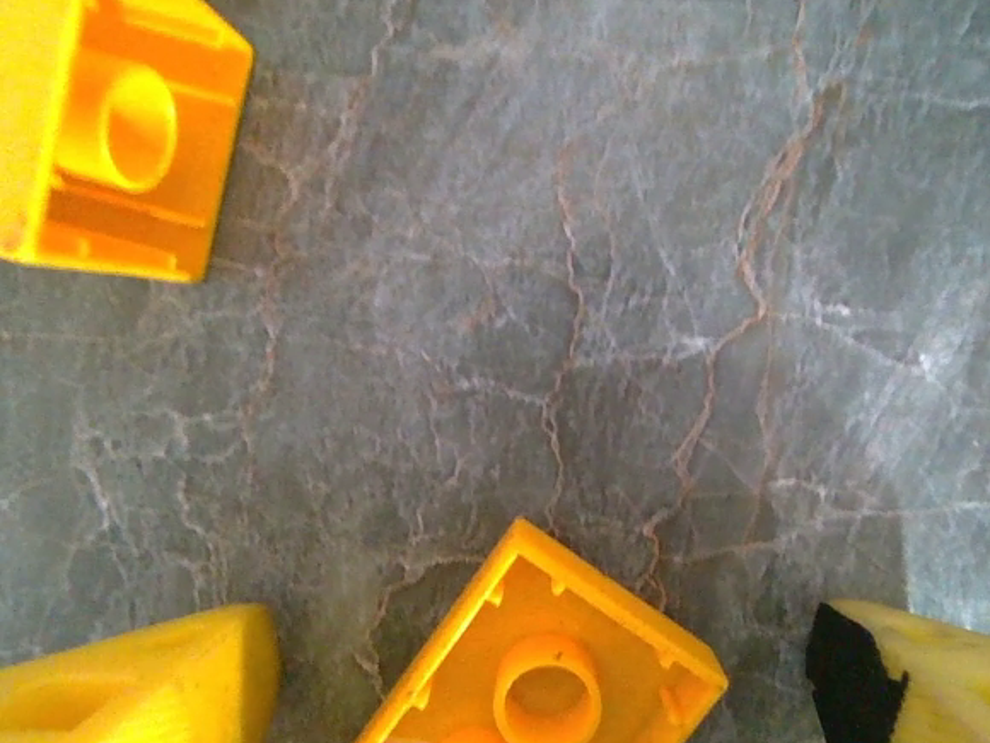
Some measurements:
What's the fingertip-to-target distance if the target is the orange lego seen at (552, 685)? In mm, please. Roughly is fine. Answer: Roughly 8 millimeters.
